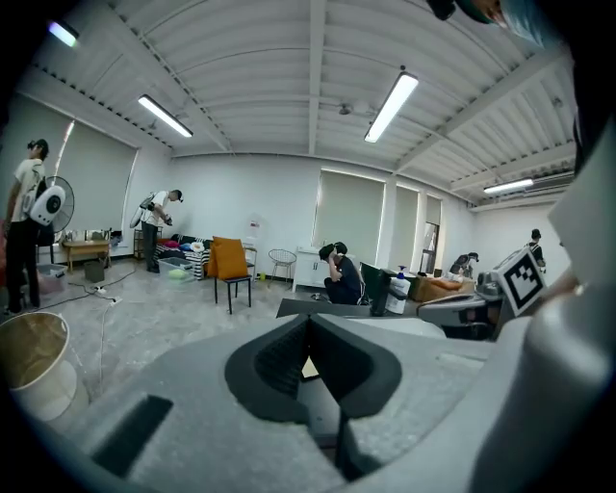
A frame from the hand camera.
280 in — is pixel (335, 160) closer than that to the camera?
Yes.
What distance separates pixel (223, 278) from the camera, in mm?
Somewhere near 1492 mm.
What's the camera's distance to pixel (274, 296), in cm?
It's about 230.5 cm away.
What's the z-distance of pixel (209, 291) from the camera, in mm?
Looks like 2012 mm.
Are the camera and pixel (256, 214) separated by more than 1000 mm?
Yes.
